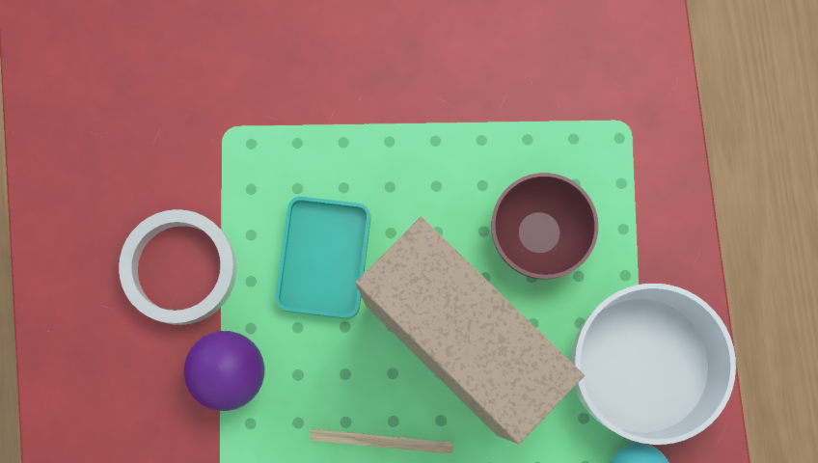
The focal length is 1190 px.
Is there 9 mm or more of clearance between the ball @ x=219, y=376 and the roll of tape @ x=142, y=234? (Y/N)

Y

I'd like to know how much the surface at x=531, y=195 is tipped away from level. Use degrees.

50

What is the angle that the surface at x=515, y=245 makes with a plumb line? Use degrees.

51

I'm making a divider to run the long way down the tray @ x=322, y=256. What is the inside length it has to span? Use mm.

94

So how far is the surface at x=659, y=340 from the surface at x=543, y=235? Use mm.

134

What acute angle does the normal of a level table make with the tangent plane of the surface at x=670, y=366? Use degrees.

90

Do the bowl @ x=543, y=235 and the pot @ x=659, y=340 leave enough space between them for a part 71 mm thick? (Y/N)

N

